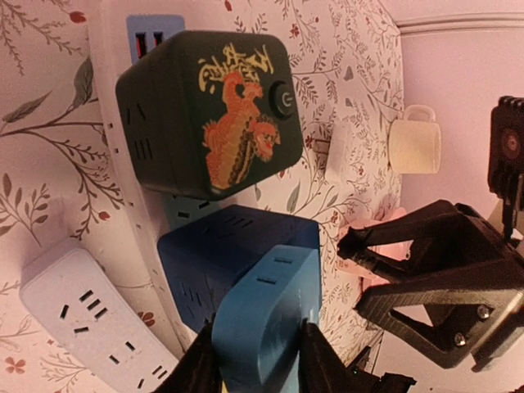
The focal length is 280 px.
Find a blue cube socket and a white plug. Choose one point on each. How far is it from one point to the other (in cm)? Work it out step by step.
Blue cube socket: pixel (210, 253), depth: about 11.5 cm
White plug: pixel (68, 294), depth: about 10.4 cm
Difference in the image plane: about 7.2 cm
Depth difference = 11.5 - 10.4 = 1.1 cm
Total distance = sqrt(difference in the image plane^2 + depth difference^2) = sqrt(7.2^2 + 1.1^2) = 7.3 cm
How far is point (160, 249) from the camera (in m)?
0.132
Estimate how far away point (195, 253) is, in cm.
11.7
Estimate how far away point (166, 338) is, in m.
0.175
